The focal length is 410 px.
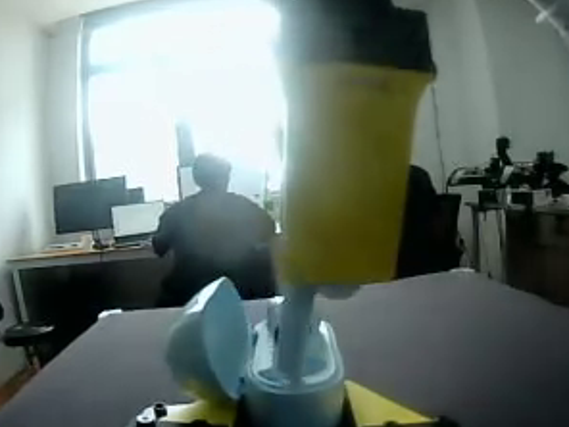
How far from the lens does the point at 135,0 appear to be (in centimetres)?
256.8

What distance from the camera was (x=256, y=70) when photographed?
267.4cm

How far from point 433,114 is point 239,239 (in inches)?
80.62

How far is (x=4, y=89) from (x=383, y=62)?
2.848 m

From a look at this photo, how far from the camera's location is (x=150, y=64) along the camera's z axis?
266.1cm

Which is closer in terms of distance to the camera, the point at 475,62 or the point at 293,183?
the point at 293,183

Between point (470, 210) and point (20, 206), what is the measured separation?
3.006 meters

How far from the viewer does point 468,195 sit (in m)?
2.566

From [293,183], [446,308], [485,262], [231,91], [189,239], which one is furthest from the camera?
[231,91]

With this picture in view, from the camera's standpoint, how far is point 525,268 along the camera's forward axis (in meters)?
1.862

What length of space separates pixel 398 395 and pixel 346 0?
1.073ft

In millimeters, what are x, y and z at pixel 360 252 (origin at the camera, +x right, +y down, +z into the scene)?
(14, 7, 71)

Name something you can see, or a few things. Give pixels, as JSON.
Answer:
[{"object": "small pale earbud", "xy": [291, 324]}]

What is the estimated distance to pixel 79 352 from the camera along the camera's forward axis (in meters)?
0.484

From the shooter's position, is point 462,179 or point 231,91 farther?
point 231,91

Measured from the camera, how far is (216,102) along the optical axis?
2687mm

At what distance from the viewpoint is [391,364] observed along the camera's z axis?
0.375m

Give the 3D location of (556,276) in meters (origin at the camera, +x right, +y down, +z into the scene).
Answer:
(1.274, 0.280, 1.572)
